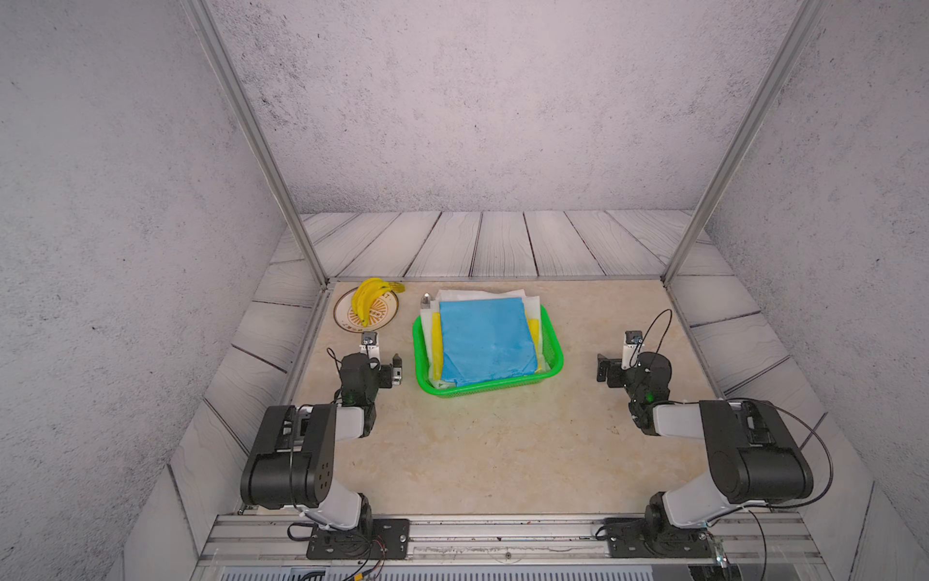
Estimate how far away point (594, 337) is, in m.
1.08
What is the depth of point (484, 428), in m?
0.90
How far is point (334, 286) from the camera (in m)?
1.24
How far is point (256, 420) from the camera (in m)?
0.91
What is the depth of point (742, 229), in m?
0.93
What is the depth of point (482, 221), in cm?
110.3
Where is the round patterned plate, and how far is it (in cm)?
(383, 310), 114.6 cm
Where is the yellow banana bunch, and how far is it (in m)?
(368, 289), 1.124 m
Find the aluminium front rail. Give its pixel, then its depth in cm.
(577, 546), 74.2 cm
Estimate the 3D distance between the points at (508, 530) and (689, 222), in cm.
97.7
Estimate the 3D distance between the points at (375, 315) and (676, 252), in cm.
98.1
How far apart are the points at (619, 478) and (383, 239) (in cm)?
91.9
